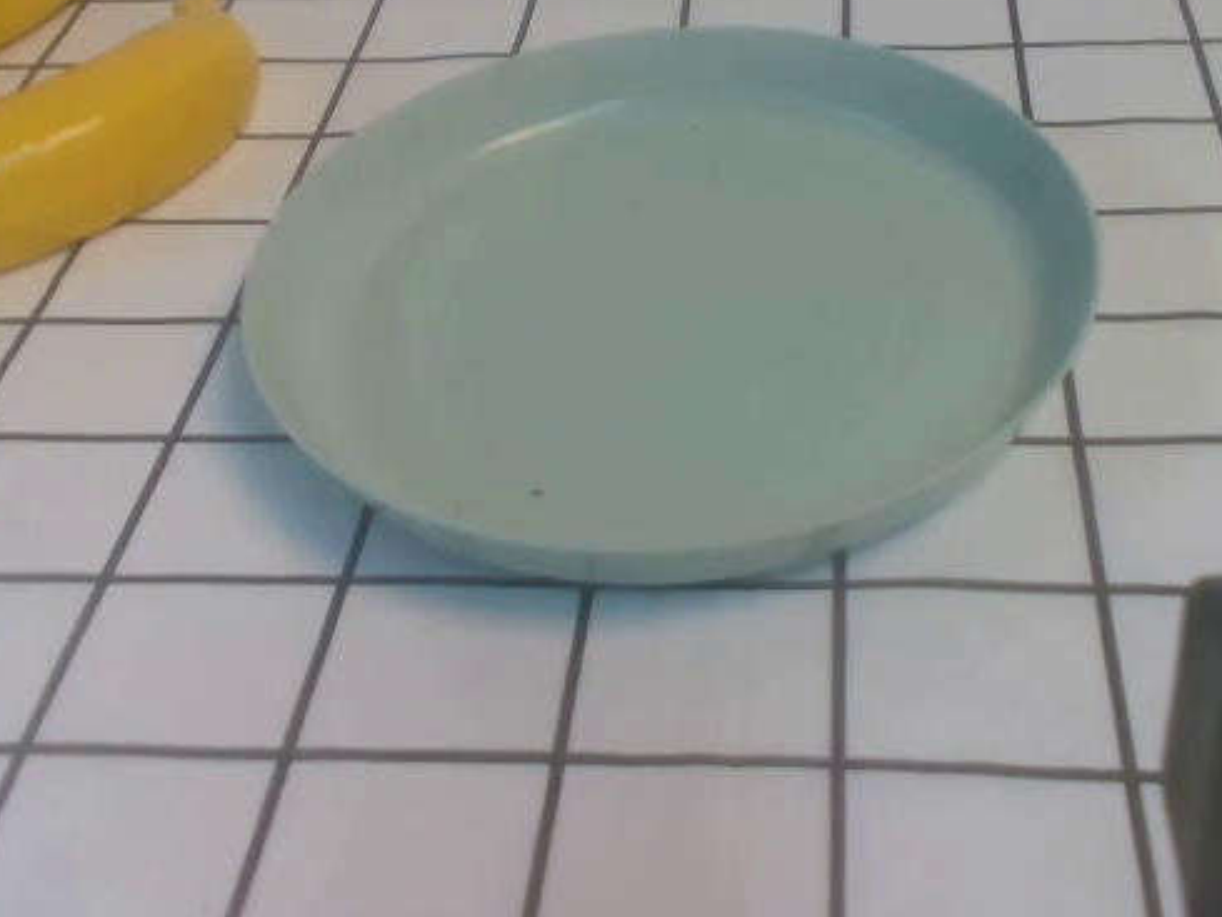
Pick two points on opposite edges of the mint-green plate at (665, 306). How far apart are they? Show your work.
True size ≈ 19.5 cm
Opposite edges: (243, 307), (1090, 307)
Apparent size = 1090 - 243 = 847 px
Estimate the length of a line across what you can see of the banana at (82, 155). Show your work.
True size ≈ 3.9 cm
Opposite edges: (46, 83), (116, 221)
Apparent size = √((116 - 46)² + (221 - 83)²) = 155 px
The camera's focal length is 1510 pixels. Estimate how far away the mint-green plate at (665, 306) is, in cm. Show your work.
Distance from the camera = focal length · true size / apparent size = 1510 · 19.5 / 847 = 34.8 cm
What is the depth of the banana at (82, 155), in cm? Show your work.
Distance from the camera = focal length · true size / apparent size = 1510 · 3.9 / 155 = 38.0 cm
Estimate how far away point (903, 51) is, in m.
0.46
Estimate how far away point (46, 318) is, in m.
0.39
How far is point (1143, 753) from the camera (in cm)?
27.2
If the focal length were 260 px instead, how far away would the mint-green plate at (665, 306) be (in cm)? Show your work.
Distance from the camera = focal length · true size / apparent size = 260 · 19.5 / 847 = 6.0 cm
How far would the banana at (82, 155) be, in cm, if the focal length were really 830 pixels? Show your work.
Distance from the camera = focal length · true size / apparent size = 830 · 3.9 / 155 = 20.9 cm
